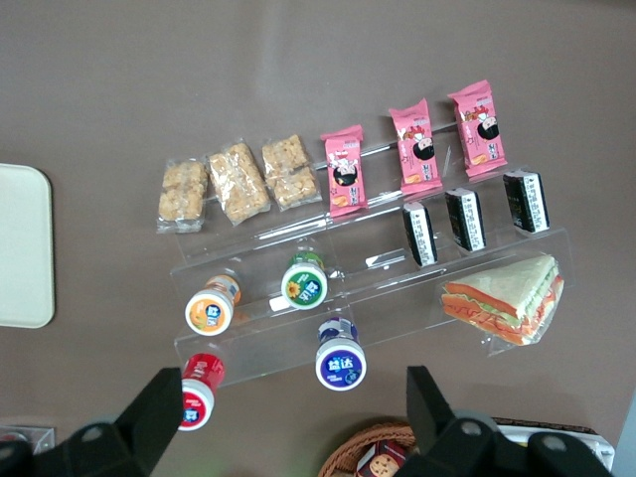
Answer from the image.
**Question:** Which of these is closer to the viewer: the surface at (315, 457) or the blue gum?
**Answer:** blue gum

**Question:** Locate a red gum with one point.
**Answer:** (200, 395)

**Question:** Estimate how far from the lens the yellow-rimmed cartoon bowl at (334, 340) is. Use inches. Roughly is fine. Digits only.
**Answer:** no yellow-rimmed cartoon bowl visible

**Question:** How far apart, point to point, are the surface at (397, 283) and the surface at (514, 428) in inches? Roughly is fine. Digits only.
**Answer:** 14

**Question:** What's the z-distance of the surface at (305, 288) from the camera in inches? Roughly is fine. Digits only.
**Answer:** 18

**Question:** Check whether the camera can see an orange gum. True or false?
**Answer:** true

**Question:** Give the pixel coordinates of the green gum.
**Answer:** (305, 281)

